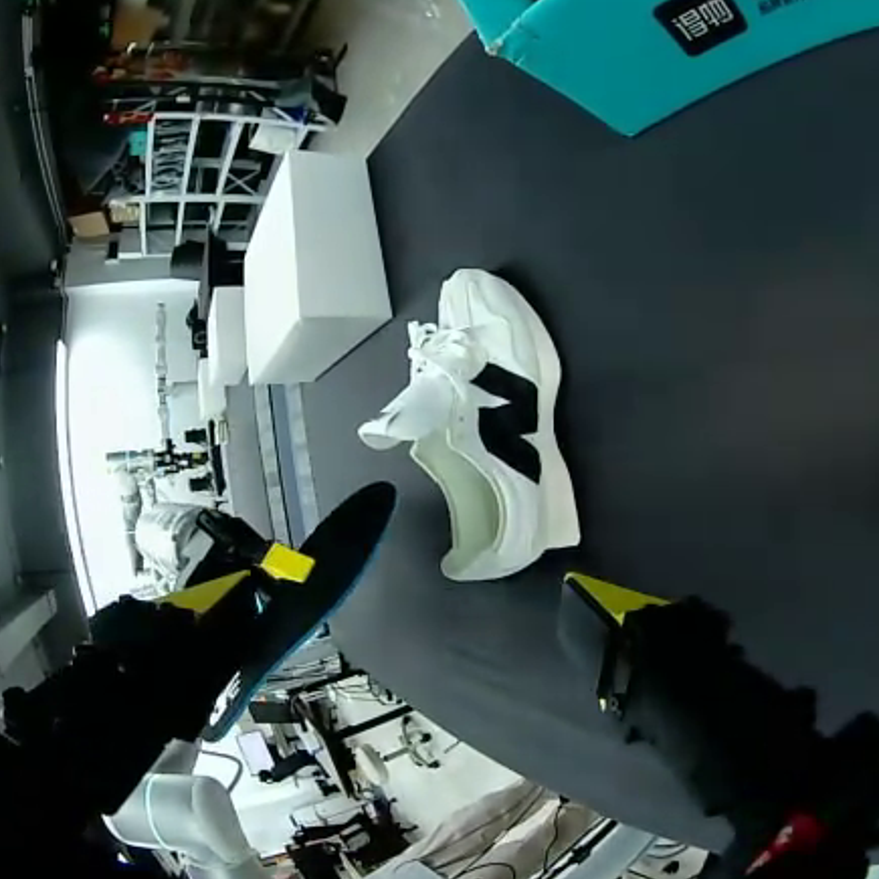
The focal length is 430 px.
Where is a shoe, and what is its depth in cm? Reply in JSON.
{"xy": [475, 405], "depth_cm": 34.0}
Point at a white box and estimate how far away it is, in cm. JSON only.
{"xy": [314, 263], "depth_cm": 53.8}
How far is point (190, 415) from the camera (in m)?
3.931
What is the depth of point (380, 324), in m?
0.619
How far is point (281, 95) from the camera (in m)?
2.357
